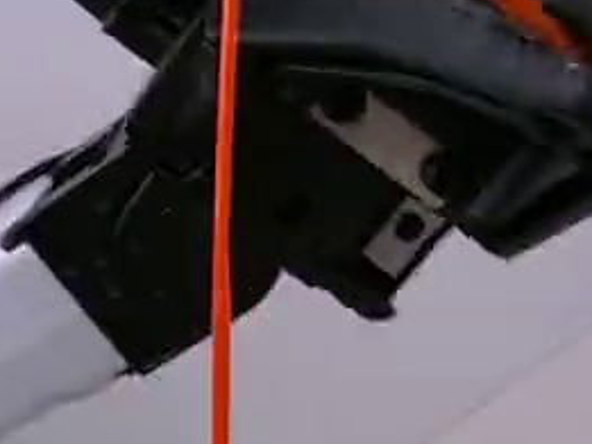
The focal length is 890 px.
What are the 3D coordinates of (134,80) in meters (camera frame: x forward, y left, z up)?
(0.765, 0.141, 0.123)

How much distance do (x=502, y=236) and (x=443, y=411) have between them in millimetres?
790

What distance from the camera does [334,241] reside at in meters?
0.172

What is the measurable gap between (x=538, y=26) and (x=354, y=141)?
6.1 cm

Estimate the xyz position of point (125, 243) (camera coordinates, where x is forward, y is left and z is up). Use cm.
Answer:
(22.9, 4.4, -0.6)

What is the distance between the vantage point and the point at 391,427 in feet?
2.946

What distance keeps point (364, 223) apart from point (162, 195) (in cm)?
7.1

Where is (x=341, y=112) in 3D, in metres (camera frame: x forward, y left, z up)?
(0.142, -0.007, 0.017)

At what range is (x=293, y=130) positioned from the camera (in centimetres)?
16.0

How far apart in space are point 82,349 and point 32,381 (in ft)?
0.066

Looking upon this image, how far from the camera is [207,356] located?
849 millimetres

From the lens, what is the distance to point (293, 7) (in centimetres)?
12.3

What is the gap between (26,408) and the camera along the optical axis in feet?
0.834

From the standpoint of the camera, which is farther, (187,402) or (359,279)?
(187,402)

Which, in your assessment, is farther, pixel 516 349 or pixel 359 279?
pixel 516 349

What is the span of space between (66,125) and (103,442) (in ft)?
1.031

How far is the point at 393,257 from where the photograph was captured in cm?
17.4

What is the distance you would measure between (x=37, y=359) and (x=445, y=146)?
15.0 cm

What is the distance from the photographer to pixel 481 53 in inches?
3.59

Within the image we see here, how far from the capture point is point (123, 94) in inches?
30.27
